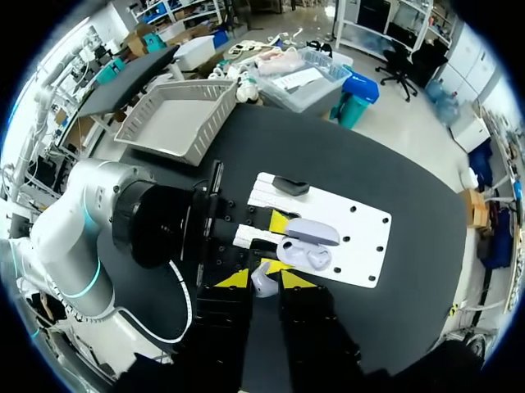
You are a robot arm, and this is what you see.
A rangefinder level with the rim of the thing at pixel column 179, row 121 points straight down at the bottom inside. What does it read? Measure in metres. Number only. 0.077
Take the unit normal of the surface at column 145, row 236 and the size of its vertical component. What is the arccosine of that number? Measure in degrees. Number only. 86
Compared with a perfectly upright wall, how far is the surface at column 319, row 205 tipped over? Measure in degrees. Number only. 90
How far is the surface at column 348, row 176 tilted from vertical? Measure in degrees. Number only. 90
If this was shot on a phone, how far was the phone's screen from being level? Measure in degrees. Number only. 19
